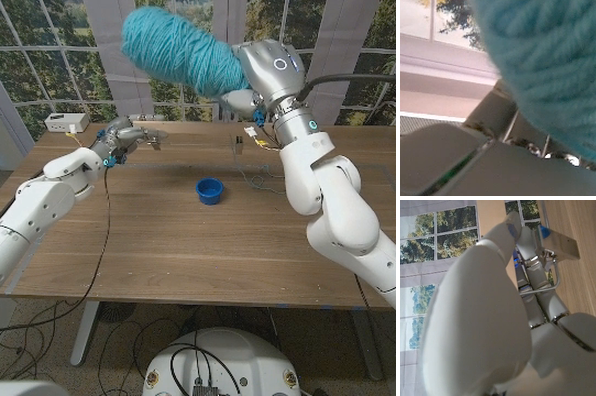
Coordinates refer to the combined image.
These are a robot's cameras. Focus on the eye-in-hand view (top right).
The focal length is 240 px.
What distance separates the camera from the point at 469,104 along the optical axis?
29.24 inches

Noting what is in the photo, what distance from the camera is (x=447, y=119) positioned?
0.764m

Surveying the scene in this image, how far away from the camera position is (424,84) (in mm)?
719

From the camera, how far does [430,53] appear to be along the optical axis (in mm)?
661

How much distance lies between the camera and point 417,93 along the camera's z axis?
729 millimetres

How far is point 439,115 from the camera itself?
758mm

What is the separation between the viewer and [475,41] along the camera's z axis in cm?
63.2

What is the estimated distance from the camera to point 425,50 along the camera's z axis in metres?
0.657

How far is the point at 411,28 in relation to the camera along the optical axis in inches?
24.77
